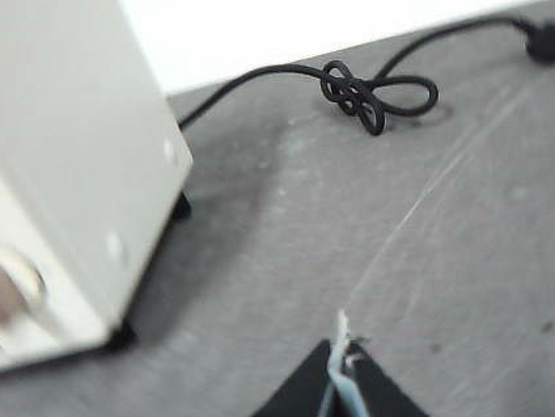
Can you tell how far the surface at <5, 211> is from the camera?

The distance from the camera to the surface at <5, 211> is 28.8 cm.

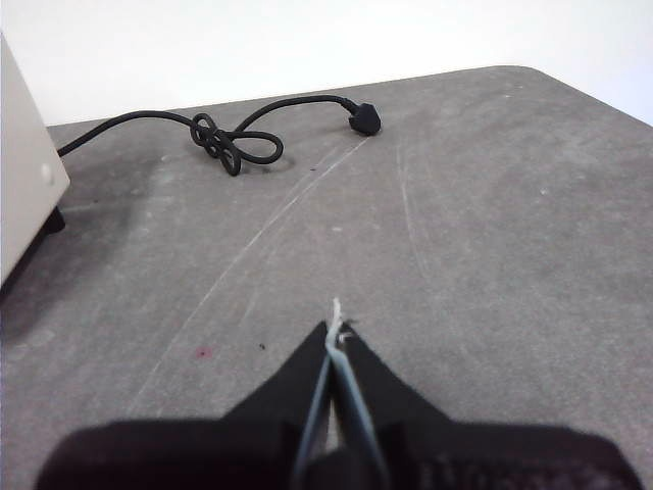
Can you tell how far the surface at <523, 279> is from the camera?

The distance from the camera to the surface at <523, 279> is 31.1 cm.

